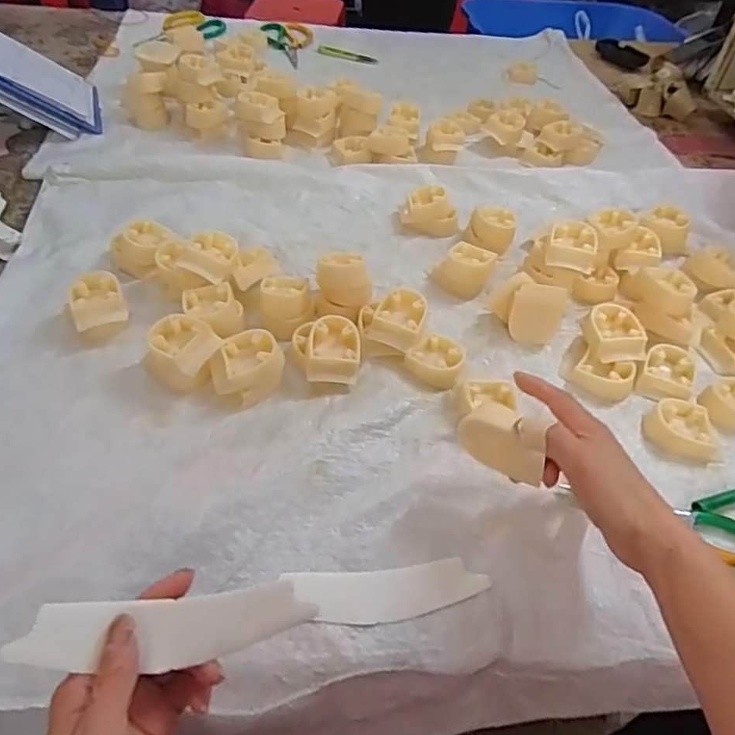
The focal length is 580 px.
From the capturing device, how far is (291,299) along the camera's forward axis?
54.7cm

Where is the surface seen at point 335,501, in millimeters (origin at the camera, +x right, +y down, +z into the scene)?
(-25, 101, 453)

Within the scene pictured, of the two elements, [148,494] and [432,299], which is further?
[432,299]

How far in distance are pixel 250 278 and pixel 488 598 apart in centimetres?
36.2

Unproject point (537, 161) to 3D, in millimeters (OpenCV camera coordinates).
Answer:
(251, -306, 843)

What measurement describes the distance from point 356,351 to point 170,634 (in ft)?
0.906

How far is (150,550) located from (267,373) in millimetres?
167

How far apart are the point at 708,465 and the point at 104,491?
1.596ft

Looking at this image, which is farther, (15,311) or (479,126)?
(479,126)

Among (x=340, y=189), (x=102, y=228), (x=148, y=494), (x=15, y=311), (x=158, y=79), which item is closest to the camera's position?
(x=148, y=494)

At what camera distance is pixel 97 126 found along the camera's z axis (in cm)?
80.6

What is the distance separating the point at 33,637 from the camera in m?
0.290

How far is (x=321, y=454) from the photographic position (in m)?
0.469

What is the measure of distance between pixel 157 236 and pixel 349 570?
1.319 ft

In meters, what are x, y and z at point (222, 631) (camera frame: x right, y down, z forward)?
(-0.079, 0.143, 0.328)

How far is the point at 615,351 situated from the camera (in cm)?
55.3

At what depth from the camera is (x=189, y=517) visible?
1.365 feet

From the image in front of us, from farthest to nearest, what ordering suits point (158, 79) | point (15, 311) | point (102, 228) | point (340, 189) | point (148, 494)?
point (158, 79)
point (340, 189)
point (102, 228)
point (15, 311)
point (148, 494)

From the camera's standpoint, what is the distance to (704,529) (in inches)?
18.20

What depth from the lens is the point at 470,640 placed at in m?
0.399

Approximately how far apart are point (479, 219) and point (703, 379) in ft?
0.937

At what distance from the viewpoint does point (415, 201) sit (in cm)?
69.6

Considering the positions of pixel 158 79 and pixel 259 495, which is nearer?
pixel 259 495
